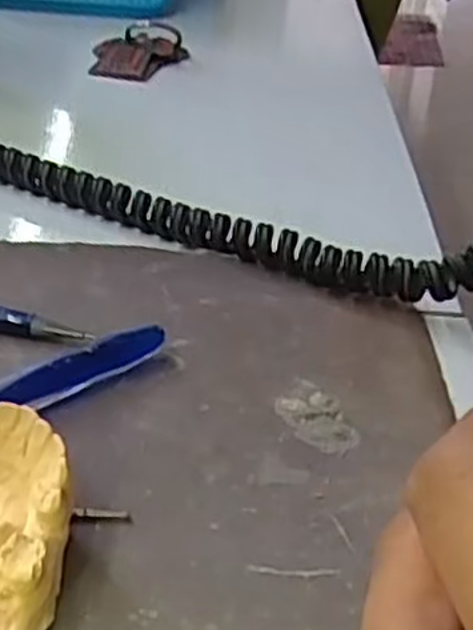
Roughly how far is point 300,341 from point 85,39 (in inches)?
14.27

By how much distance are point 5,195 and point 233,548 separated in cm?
21.4

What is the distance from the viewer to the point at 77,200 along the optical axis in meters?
0.350

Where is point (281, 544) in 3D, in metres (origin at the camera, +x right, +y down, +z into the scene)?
(0.011, 0.056, 0.208)

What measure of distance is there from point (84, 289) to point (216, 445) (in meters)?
0.089

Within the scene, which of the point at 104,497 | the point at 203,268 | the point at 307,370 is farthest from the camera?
the point at 203,268

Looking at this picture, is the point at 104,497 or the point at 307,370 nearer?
the point at 104,497

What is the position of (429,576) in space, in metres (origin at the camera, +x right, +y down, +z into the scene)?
(0.030, 0.040, 0.131)

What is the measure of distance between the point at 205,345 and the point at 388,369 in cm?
5.7

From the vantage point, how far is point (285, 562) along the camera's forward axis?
20.2 cm

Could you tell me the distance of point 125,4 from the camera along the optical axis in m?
0.562

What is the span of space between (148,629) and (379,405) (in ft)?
0.345

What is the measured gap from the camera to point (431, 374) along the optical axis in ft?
0.904

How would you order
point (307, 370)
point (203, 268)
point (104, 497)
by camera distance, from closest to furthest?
point (104, 497) → point (307, 370) → point (203, 268)

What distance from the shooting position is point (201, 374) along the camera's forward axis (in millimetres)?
262

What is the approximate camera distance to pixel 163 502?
0.711 ft

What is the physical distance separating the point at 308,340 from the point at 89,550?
0.370ft

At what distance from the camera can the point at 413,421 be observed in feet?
0.826

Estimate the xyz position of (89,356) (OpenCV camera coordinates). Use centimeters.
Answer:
(-4.2, 1.2, 24.9)

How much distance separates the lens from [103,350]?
0.823 feet

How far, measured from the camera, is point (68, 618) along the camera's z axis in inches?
7.17
